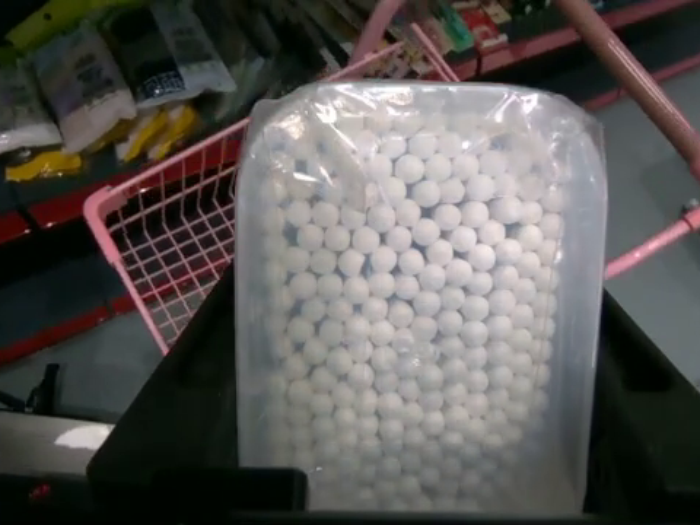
[request] What is the depth value of pixel [95, 178]? Answer in inches. Round it.
[reply] 29 in
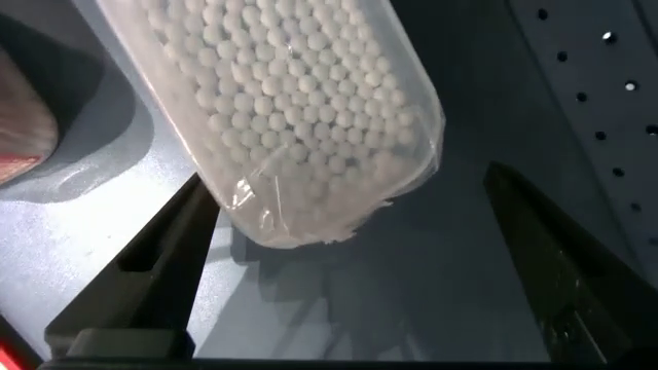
[request] What is the depth value of pixel [526, 54]? Answer in inches. Round it.
[reply] 7 in
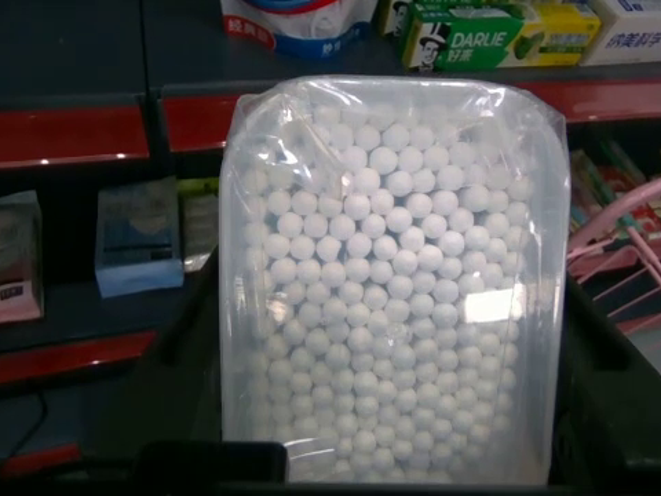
[request] What is the depth value of pixel [203, 91]? Answer in inches. Round it.
[reply] 14 in
